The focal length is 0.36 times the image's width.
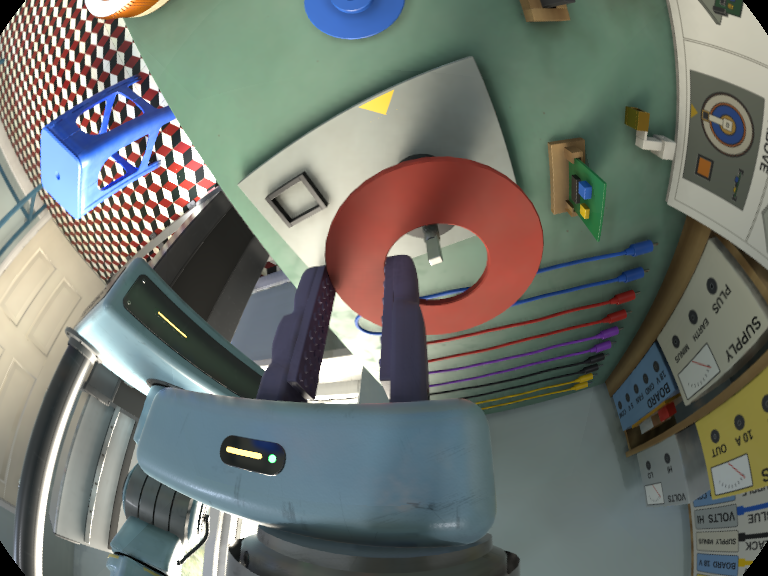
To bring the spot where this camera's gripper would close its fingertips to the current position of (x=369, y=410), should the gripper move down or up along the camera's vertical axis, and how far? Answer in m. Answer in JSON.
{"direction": "down", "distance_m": 0.034}

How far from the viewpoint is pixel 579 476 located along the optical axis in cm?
37.0

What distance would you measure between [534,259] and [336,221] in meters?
0.083

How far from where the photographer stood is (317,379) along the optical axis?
0.306 feet

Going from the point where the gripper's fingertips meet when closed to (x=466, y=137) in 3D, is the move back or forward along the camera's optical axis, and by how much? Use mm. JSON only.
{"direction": "forward", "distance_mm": 31}

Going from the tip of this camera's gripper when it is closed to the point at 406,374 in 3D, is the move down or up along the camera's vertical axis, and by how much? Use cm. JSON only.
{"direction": "down", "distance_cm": 3.1}

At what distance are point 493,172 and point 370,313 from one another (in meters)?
0.085

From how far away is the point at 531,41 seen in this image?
0.104 metres

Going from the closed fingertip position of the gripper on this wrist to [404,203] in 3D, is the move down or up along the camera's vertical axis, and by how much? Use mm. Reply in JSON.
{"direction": "up", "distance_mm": 22}

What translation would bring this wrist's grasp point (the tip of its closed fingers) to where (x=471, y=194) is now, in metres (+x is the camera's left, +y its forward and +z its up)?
(-0.029, -0.030, 0.025)

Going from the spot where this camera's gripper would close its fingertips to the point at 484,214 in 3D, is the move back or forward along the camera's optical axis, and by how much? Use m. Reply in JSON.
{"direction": "back", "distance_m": 0.025}

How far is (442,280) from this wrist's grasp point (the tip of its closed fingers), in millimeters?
144

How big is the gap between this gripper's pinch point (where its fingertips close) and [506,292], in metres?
0.057

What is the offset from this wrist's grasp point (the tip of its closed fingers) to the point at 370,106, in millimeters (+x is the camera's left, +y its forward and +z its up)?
(9, 20, 99)

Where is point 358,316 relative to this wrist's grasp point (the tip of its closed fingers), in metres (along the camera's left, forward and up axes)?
(0.028, 0.171, -0.037)

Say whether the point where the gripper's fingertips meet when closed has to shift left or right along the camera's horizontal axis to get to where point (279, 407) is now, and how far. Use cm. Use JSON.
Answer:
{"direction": "left", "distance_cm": 2.7}

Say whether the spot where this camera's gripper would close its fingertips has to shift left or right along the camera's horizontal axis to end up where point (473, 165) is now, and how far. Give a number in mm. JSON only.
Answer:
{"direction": "right", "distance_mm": 28}

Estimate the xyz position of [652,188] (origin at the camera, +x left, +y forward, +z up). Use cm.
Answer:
(-24.7, 15.7, 9.1)

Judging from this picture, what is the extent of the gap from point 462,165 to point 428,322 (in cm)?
8.1

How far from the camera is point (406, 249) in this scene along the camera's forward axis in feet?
0.710
